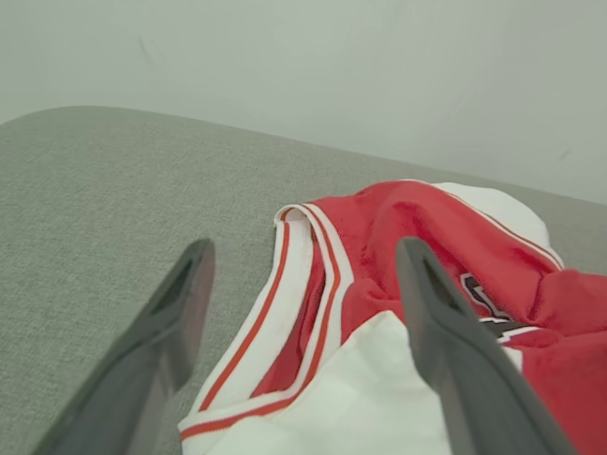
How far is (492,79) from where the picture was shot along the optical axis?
55.2 cm

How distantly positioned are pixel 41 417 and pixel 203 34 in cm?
50.7

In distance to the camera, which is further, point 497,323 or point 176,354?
point 497,323

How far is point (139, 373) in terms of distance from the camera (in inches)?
2.73

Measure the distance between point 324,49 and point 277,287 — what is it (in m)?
0.42

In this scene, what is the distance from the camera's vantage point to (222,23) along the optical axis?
55.5 centimetres

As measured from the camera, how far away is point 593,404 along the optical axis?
0.549ft

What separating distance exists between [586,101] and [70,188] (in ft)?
1.91

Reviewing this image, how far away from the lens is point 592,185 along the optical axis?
599 mm

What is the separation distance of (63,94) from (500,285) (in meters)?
0.62

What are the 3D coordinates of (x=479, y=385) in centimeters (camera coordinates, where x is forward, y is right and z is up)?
(6.7, 2.7, -2.4)

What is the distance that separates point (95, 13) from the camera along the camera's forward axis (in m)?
0.56

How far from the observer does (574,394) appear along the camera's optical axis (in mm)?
167

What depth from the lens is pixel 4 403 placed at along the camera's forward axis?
0.17m

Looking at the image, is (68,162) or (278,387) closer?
(278,387)

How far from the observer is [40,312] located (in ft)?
0.68

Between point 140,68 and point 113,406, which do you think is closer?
point 113,406

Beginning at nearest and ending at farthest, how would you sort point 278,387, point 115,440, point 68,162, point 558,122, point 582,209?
point 115,440, point 278,387, point 68,162, point 582,209, point 558,122

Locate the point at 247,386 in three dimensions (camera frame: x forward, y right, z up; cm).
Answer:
(17.6, -2.2, -6.3)

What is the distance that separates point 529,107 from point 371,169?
0.29 m

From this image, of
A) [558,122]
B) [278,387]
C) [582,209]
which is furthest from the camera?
[558,122]

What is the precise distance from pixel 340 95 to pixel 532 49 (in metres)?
0.23

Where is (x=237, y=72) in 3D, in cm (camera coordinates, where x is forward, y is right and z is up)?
(57.9, -8.4, 20.0)
